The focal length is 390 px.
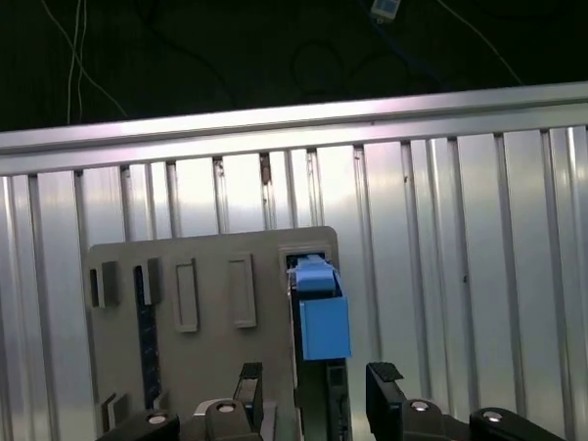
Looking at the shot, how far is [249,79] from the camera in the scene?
1189 mm

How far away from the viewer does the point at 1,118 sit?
1197mm

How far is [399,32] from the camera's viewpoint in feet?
3.885

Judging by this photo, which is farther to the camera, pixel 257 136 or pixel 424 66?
pixel 424 66

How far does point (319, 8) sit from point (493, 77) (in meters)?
0.570

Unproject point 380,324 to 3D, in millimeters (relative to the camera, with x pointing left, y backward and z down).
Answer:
(-73, -326, 88)

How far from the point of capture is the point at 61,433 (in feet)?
1.060

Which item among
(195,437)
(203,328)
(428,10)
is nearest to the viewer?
(195,437)

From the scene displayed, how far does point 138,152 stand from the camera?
33.1 cm

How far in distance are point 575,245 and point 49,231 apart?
0.449 meters

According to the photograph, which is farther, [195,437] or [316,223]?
[316,223]

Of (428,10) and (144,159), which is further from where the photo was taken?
(428,10)

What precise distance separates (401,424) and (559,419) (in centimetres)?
31.2

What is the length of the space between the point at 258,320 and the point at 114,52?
118.6 centimetres

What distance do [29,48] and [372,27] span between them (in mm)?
1058

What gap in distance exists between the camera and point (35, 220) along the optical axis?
12.98 inches

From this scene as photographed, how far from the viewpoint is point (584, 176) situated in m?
0.331

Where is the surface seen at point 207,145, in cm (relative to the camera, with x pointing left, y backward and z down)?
(7.3, -33.2, -6.4)

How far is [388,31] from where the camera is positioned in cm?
118.4

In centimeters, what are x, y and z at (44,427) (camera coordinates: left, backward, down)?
(21.4, -32.3, 17.8)

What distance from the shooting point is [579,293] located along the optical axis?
327 mm

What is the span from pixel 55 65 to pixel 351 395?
1.335 metres

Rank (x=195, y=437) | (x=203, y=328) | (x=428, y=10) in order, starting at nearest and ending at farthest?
1. (x=195, y=437)
2. (x=203, y=328)
3. (x=428, y=10)
